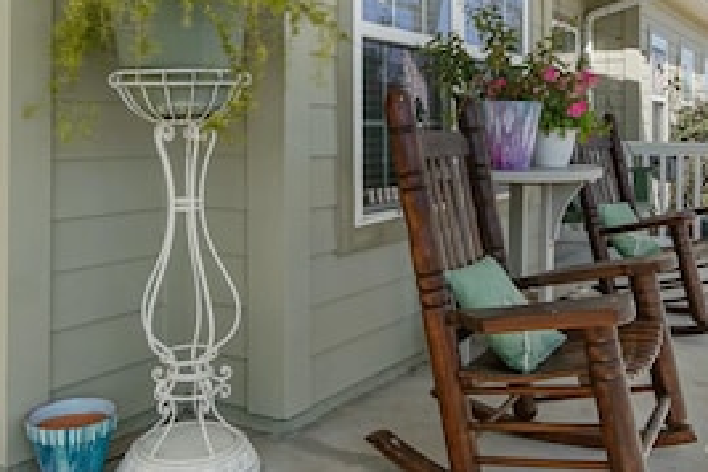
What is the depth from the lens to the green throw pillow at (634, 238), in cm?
431.6
